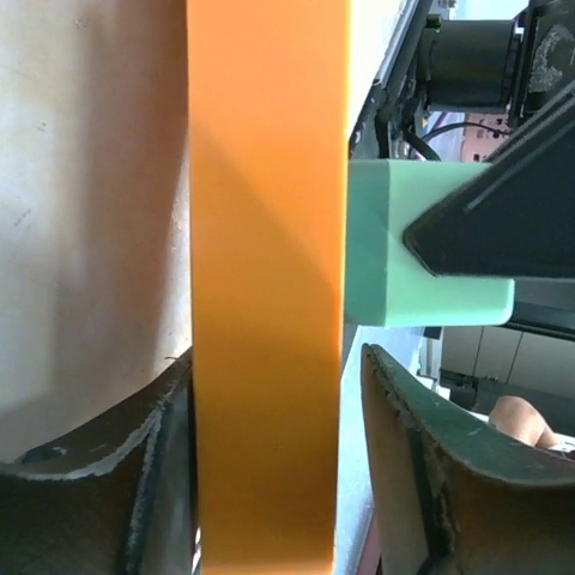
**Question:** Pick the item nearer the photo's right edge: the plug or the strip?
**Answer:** the plug

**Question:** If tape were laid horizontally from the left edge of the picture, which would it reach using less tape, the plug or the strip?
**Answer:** the strip

